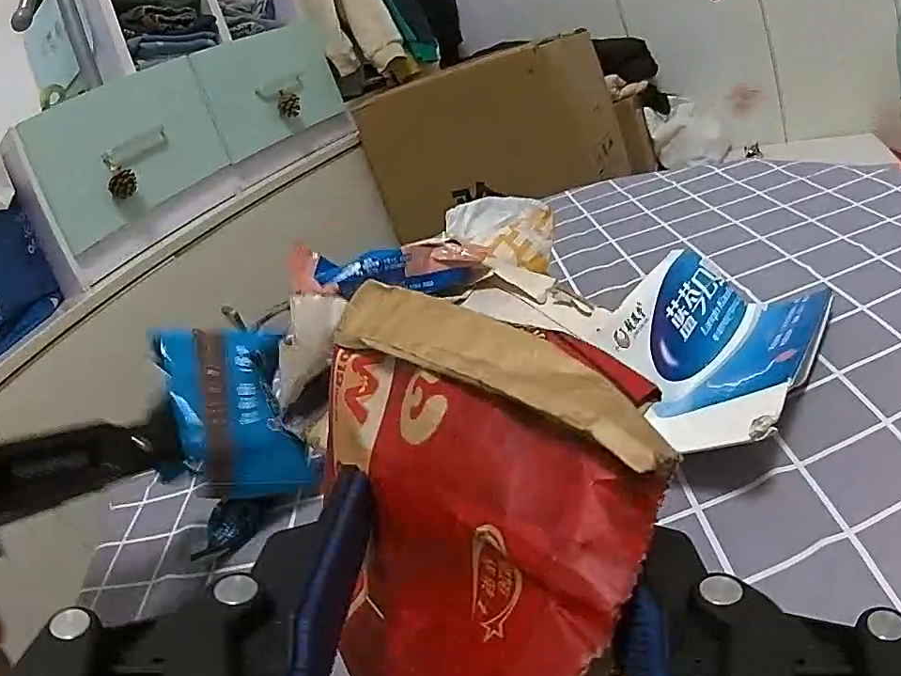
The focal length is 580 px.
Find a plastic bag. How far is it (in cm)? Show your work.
Location: (515, 228)
Opposite edges: (447, 218), (553, 239)
Apparent span = √((553 − 447)² + (239 − 218)²) = 108 px
Real span ≈ 5.9 cm
Distance = focal length × real span / apparent span = 580 × 5.9 / 108 = 31.7 cm
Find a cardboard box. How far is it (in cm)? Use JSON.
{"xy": [515, 122], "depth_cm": 99.8}
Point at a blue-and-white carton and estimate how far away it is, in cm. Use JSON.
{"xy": [723, 355], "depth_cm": 22.0}
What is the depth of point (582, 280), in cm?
33.7
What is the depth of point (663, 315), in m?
0.219
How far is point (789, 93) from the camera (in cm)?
133.1
